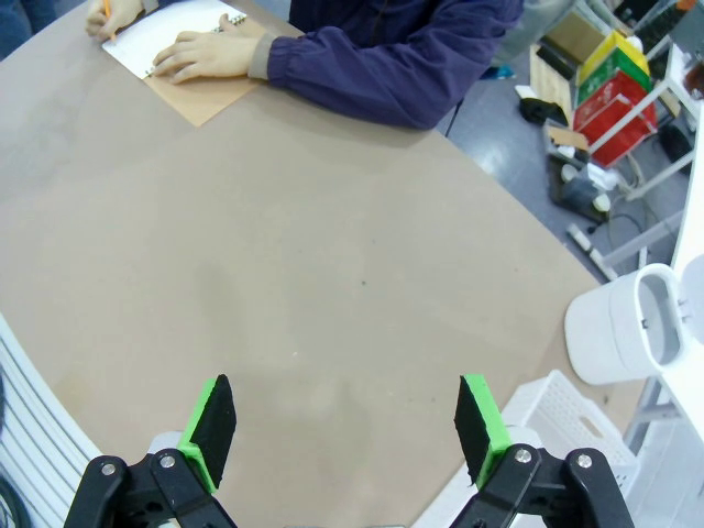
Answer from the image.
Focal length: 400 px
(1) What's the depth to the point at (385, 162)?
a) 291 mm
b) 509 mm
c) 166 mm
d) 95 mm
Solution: b)
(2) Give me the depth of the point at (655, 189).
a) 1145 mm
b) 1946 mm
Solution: b)
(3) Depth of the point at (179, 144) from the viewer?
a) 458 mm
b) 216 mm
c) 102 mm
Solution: a)
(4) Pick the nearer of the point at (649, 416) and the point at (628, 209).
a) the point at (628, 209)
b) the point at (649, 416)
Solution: b)
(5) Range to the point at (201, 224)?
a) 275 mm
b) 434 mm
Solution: b)
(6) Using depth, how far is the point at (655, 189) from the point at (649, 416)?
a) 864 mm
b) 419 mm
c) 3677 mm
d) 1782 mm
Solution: d)
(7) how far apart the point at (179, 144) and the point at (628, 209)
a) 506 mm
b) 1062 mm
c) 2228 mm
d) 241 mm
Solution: c)
